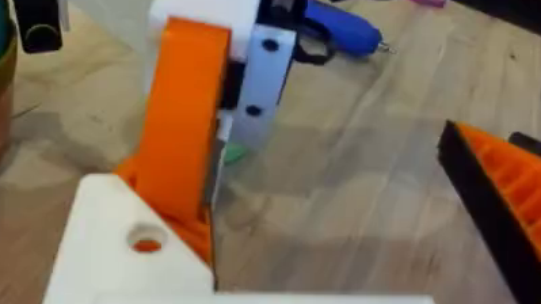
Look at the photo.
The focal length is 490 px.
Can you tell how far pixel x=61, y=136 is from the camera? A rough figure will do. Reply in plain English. 379 millimetres.
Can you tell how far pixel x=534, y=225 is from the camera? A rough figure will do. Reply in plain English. 133 millimetres.
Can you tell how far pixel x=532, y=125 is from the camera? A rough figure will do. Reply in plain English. 623 millimetres.
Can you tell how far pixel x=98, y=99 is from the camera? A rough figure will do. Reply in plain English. 427 millimetres.
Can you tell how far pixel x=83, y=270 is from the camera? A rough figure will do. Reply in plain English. 92 millimetres.
